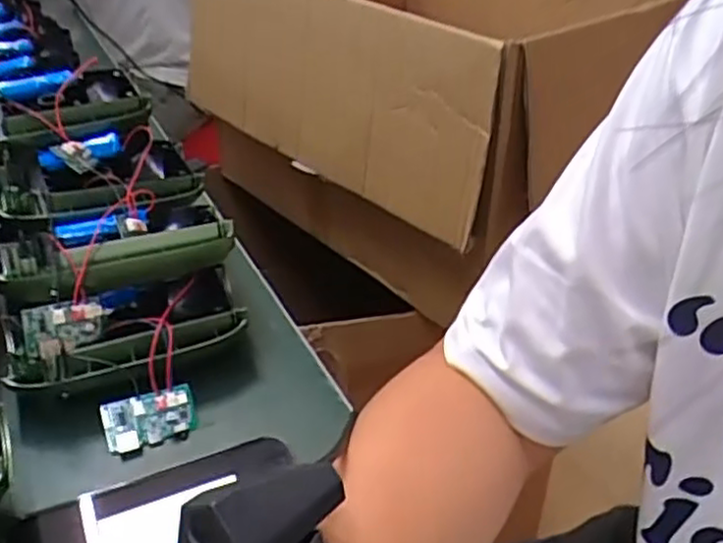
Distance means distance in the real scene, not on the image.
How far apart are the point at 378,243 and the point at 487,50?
0.917ft

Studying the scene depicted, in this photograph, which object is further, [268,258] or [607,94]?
[268,258]

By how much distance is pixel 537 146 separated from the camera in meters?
0.633

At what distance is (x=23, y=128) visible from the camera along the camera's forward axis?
58.1 centimetres

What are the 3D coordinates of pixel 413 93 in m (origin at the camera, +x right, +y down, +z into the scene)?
(0.049, -0.170, 0.691)

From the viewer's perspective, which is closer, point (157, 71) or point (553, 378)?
point (553, 378)

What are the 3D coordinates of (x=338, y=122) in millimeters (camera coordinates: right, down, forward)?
(-30, -192, 928)

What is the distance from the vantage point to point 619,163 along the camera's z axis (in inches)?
12.99

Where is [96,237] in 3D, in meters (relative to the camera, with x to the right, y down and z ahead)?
(-0.200, -0.026, 0.536)

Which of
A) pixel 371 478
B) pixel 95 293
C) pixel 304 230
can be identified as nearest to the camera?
pixel 371 478

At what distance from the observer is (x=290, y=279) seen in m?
1.066

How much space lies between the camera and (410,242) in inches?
29.71

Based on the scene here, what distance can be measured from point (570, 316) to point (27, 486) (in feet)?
1.077

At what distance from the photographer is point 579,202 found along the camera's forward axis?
1.144ft

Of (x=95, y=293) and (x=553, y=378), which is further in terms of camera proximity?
(x=95, y=293)

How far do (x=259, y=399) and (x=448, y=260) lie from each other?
0.297 metres

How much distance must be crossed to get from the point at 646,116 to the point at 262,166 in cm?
69.4

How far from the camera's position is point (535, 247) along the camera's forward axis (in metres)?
0.366

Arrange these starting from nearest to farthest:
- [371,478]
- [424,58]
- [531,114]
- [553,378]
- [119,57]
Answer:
[371,478] → [553,378] → [531,114] → [424,58] → [119,57]

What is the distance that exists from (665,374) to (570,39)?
36.4cm

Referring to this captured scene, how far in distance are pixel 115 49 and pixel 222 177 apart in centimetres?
45.1

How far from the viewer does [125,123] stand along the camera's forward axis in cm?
60.3

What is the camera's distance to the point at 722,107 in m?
0.283
